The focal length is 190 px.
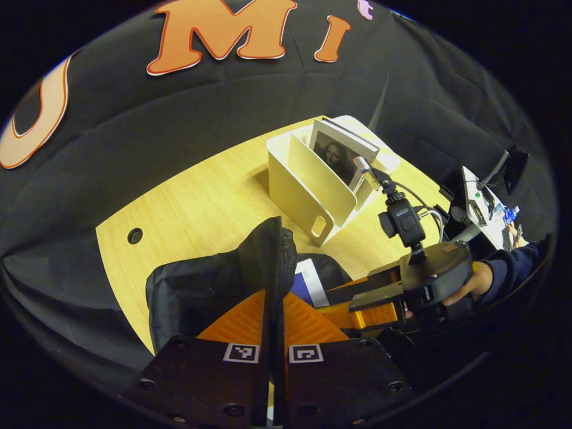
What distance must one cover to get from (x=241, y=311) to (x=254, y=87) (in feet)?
2.003

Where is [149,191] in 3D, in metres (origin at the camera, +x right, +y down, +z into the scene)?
(-0.454, -0.092, 0.519)

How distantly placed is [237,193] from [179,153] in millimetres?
239

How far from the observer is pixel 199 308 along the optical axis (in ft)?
1.046

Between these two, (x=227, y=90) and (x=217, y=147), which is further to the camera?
(x=217, y=147)

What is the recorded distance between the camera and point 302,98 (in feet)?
1.997

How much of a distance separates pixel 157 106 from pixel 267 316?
1.620ft

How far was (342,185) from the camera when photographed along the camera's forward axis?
0.408 m

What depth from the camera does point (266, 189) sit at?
573 millimetres

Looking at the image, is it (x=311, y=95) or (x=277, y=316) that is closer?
(x=277, y=316)

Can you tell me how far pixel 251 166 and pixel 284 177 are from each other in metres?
0.255

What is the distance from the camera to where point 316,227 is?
0.477 meters

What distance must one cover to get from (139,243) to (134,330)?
0.285m

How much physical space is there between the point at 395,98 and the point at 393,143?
422 mm

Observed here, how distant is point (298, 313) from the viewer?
0.099 m

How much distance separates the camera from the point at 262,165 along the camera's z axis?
63.4 centimetres

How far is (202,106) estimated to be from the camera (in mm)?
396

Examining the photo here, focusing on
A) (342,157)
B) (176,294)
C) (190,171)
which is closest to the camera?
(176,294)

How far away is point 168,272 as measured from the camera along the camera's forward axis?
1.112ft

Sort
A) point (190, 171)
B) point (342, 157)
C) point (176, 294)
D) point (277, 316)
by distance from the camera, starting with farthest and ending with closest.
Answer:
point (190, 171)
point (342, 157)
point (176, 294)
point (277, 316)

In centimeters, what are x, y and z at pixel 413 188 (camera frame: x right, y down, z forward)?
(51.1, -11.8, 63.0)

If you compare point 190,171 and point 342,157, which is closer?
point 342,157

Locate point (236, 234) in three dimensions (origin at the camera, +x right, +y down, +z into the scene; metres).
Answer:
(-0.125, 0.058, 0.474)
